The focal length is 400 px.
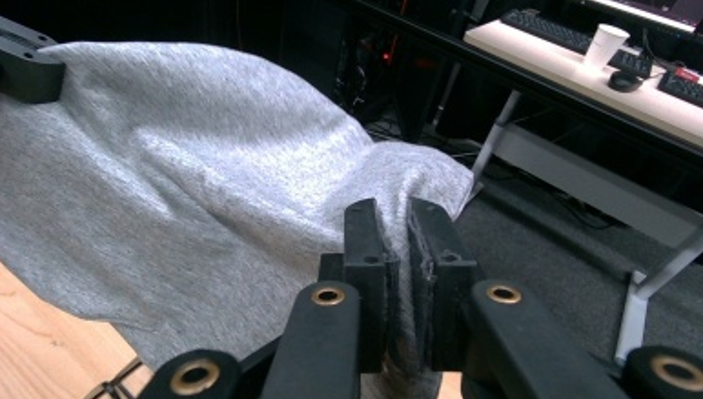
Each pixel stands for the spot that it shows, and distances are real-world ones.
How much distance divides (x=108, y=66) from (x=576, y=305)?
61.23 inches

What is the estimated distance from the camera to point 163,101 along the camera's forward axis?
182mm

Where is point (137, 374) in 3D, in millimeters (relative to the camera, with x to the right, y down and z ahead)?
(-191, 156, 353)

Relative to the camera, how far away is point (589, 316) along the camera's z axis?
1342 millimetres

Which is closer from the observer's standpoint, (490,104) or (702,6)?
(702,6)

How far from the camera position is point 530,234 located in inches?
63.18

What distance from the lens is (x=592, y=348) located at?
4.076 ft

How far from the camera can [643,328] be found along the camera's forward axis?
1.30 metres

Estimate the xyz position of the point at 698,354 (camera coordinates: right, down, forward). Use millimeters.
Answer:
(1174, 524, 1305)

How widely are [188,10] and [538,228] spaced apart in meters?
1.54

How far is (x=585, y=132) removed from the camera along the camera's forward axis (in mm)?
1599

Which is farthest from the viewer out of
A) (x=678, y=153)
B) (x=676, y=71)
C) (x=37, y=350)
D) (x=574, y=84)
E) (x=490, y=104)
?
(x=490, y=104)

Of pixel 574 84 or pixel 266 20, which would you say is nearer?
pixel 574 84

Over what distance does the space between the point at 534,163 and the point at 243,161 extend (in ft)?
4.87

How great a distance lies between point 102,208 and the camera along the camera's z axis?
0.559ft

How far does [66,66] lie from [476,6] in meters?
1.59

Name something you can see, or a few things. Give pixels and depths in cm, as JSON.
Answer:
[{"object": "paper cup", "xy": [603, 46], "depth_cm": 98.1}]

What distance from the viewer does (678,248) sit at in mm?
1299
